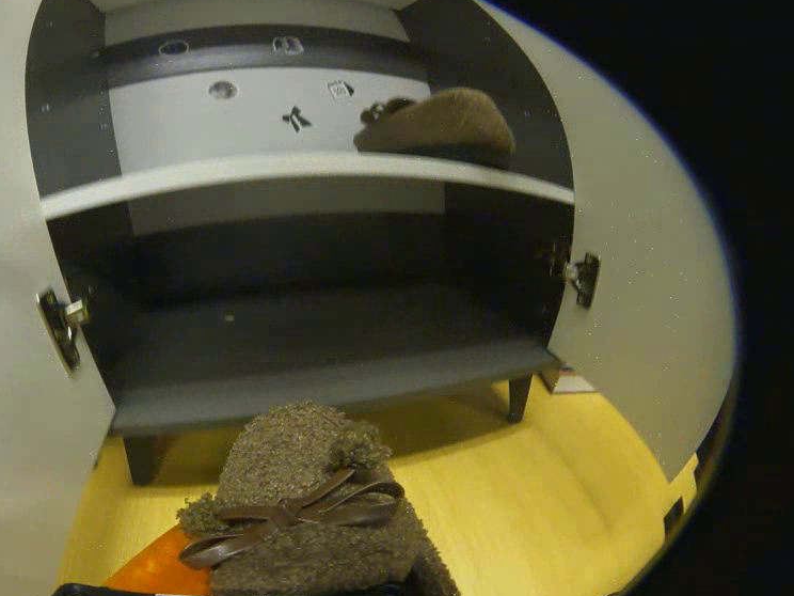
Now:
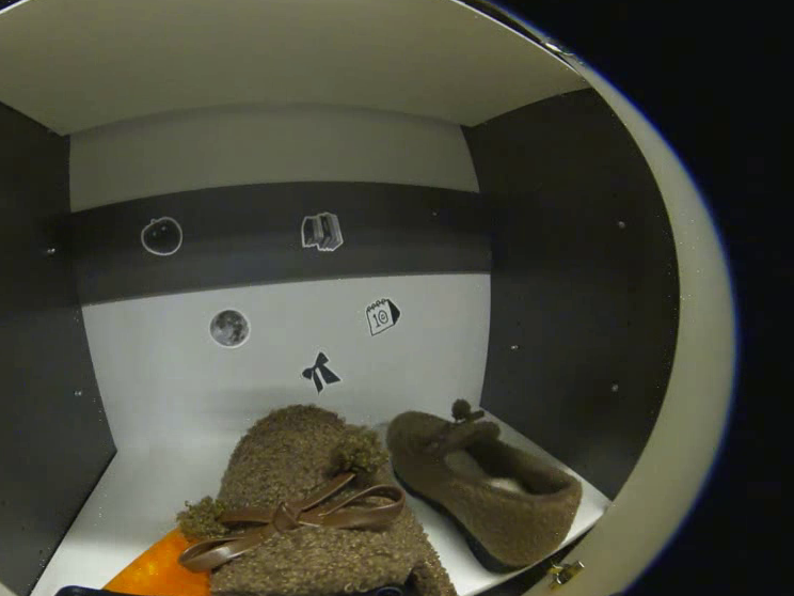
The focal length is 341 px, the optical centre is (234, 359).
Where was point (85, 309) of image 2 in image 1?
[112, 91]
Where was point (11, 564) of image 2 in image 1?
[43, 161]
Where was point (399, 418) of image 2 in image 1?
[361, 139]
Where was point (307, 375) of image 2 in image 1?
[286, 120]
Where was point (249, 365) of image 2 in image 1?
[238, 113]
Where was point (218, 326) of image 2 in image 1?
[214, 90]
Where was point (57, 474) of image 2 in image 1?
[87, 156]
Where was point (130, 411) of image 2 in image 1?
[143, 158]
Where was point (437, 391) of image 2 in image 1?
hidden
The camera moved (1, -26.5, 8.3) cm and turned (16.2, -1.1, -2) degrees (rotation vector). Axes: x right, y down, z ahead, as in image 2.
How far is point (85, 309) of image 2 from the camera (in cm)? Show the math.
Match in image 1: (112, 91)
Lens distortion: too large to triangulate
Estimated depth ≈ 33.6 cm
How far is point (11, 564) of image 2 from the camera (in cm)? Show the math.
Match in image 1: (43, 161)
Lens distortion: too large to triangulate
Estimated depth ≈ 14.7 cm
